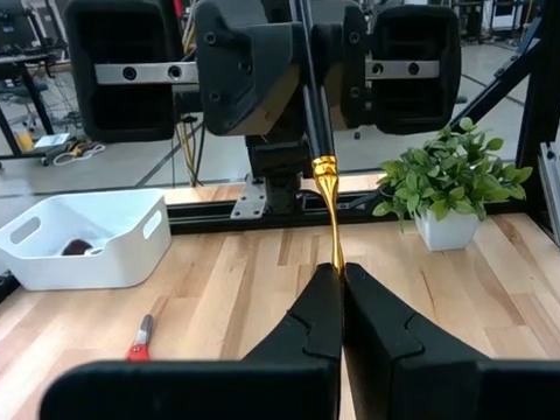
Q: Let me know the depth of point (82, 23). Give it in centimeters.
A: About 17.2 cm
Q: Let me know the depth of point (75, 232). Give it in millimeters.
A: About 624 mm
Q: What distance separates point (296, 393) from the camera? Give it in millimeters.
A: About 35 mm
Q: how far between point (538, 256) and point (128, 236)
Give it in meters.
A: About 0.507 m
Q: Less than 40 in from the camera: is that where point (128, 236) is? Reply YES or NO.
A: YES
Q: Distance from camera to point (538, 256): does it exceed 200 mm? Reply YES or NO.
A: YES
